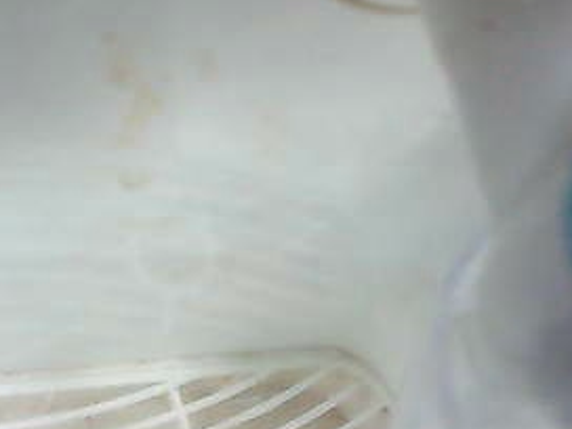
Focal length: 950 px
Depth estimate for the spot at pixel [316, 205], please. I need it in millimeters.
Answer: ~164 mm
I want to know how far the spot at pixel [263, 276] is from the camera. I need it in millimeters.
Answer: ~196 mm
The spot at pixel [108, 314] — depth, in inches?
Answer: ~8.0 in
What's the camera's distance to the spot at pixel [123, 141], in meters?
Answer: ~0.130 m
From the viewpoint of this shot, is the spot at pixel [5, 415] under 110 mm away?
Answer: no
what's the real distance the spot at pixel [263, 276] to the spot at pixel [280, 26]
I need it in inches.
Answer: ~3.6 in
